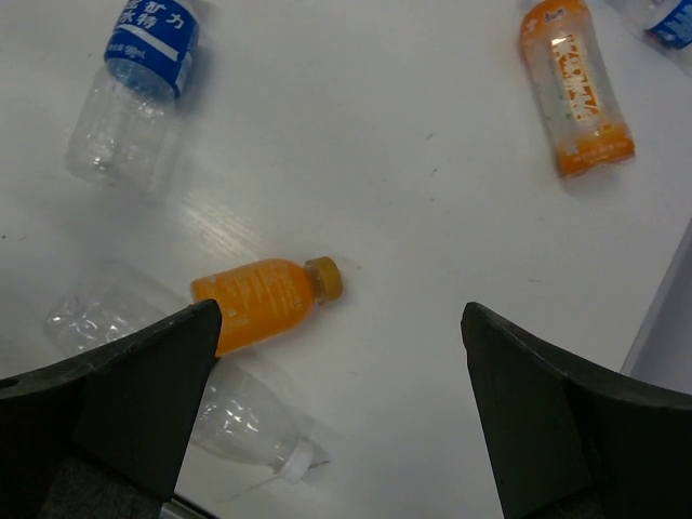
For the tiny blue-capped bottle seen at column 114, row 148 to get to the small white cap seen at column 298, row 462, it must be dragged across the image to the right.
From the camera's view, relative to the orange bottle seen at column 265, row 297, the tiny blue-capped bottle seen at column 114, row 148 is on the left.
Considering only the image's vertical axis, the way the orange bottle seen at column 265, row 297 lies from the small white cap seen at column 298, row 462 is up.
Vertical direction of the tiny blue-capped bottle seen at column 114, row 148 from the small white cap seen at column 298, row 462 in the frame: up
